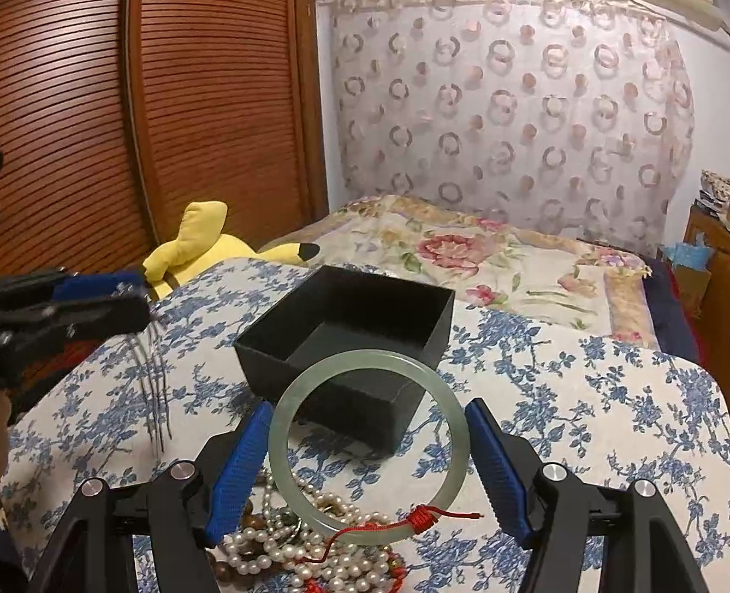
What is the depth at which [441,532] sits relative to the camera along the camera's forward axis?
156 millimetres

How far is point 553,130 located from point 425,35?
37.62 inches

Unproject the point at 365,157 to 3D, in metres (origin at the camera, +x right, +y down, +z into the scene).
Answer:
(-0.002, -0.964, 2.197)

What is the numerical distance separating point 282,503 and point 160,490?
0.14 m

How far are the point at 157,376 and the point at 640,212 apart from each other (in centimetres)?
224.2

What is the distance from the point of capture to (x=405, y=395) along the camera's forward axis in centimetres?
19.4

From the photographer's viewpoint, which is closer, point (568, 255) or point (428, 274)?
point (428, 274)

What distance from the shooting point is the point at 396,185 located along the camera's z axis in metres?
2.20

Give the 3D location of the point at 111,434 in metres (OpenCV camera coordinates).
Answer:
(-0.227, 0.118, 0.217)

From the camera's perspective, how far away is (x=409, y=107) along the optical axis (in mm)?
1883

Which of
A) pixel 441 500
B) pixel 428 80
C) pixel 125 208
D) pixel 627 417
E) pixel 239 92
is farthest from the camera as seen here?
pixel 428 80

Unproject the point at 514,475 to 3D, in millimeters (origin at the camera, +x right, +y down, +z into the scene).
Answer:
(38, 44, 69)

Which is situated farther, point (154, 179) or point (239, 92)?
point (239, 92)

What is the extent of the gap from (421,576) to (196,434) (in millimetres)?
193

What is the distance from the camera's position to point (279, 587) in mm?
130

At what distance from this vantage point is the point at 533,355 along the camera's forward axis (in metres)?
0.27

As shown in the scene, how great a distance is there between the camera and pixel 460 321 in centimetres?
32.2

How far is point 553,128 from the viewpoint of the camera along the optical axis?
1535mm

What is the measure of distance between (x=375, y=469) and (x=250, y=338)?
13.2 cm

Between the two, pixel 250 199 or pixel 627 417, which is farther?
pixel 250 199

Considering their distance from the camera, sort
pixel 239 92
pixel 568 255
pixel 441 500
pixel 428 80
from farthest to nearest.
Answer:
pixel 428 80 > pixel 568 255 > pixel 239 92 > pixel 441 500

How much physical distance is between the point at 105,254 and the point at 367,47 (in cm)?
197.8

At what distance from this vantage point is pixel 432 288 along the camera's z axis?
27.3 centimetres
